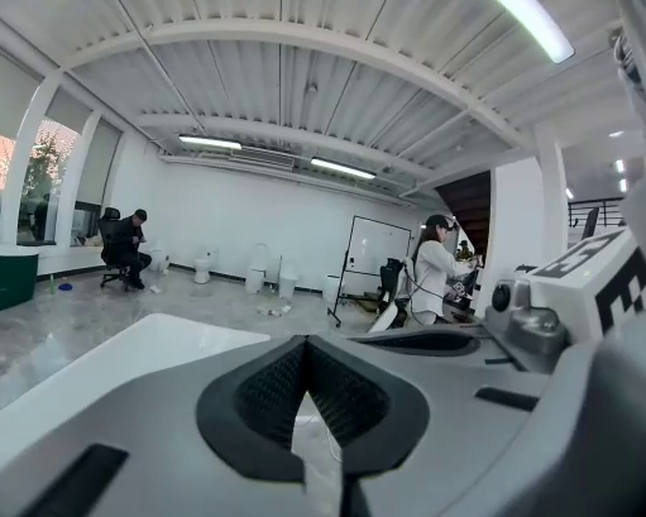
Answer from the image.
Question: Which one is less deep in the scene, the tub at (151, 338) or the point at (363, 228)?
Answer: The tub at (151, 338) is nearer.

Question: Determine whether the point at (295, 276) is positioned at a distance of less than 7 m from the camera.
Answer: yep

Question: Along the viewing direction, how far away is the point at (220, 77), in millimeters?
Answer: It's 1479 mm away.

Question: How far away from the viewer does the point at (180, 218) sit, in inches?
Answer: Somewhere near 142.4 in.

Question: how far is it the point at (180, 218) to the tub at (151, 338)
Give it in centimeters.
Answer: Estimated: 392.7 cm.

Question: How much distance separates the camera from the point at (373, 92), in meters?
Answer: 1.648 m from the camera.

